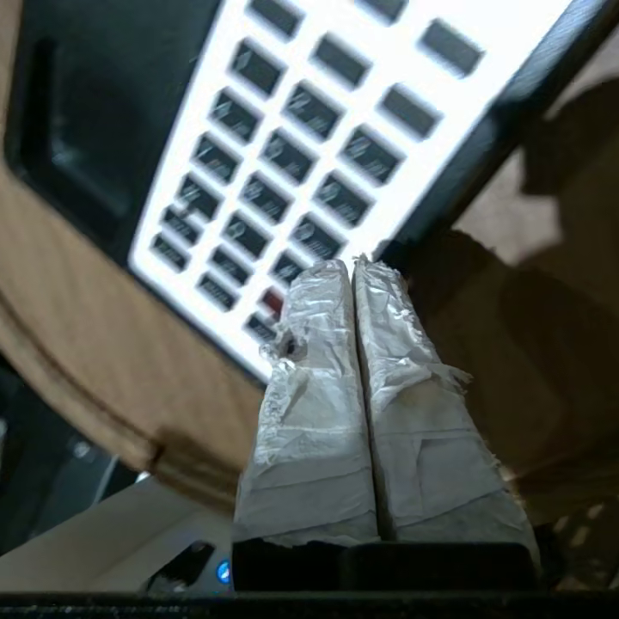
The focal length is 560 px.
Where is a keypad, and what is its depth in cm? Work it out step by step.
Position in the image: (232, 114)
Endpoints: (216, 100), (254, 133)
Size in pixels = √((254 - 216)² + (133 - 100)²) = 50 px
True size ≈ 1.5 cm
Distance from the camera = focal length × true size / size in pixels = 560 × 1.5 / 50 = 16.8 cm
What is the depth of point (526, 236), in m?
0.171
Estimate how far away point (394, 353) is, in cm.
9.1
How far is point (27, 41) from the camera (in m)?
0.181
